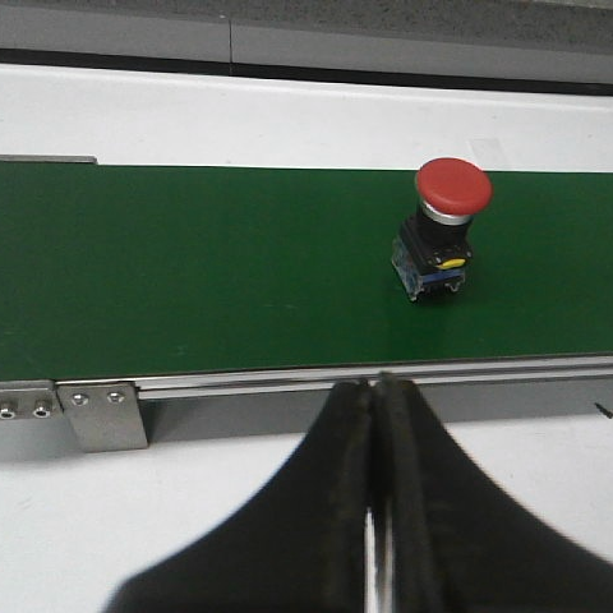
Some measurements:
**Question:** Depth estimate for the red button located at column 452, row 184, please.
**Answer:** 29.9 centimetres.

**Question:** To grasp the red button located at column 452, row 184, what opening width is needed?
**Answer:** 3.7 centimetres.

